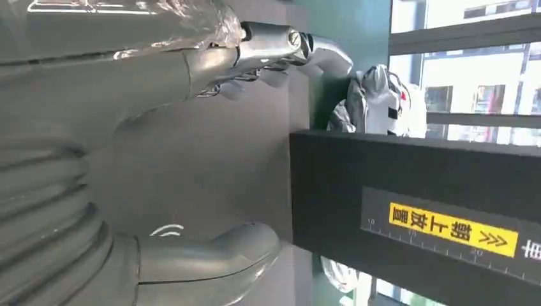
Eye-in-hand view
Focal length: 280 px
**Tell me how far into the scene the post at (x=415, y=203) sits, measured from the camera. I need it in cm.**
about 25.4 centimeters

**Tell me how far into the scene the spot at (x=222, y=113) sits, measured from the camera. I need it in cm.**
about 25.2 centimeters

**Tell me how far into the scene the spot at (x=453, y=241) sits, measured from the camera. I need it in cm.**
about 23.9 centimeters

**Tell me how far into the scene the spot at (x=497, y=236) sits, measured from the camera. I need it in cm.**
about 21.7 centimeters

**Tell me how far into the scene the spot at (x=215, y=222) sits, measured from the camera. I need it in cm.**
about 26.3 centimeters

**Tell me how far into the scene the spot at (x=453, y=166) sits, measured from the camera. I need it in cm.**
about 22.8 centimeters

